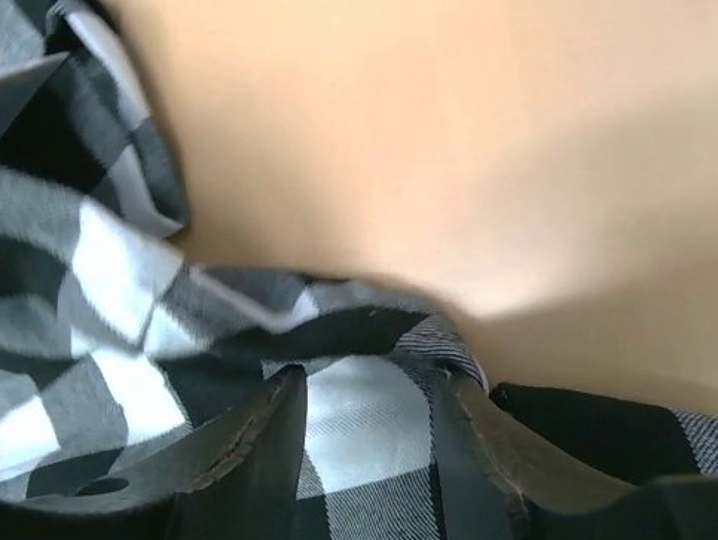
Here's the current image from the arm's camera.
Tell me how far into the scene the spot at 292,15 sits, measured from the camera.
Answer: 6.7in
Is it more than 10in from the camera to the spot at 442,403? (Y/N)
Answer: N
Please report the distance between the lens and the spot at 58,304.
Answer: 7.5in
